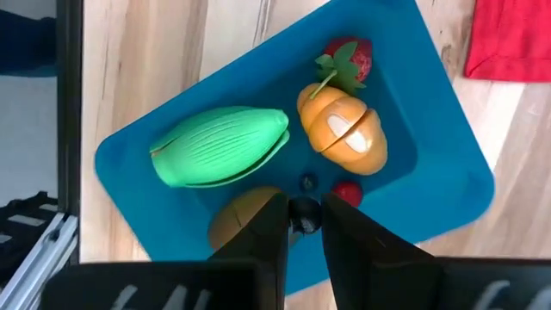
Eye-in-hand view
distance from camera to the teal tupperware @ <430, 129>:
0.17 meters.
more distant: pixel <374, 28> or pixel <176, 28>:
Pixel <176, 28>.
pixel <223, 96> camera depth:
0.18 meters.
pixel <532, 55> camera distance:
0.18 meters.
